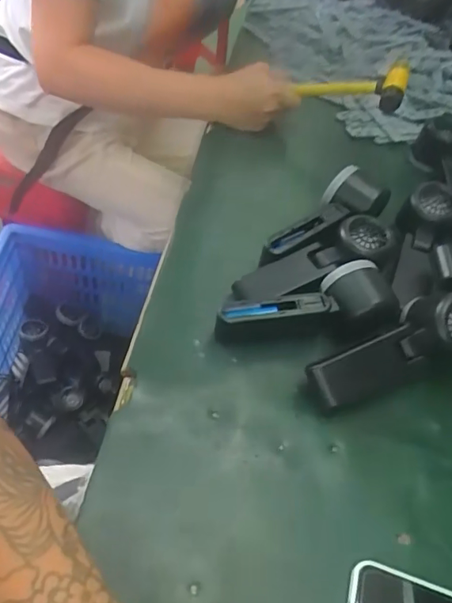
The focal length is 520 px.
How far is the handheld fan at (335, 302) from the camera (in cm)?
47.0
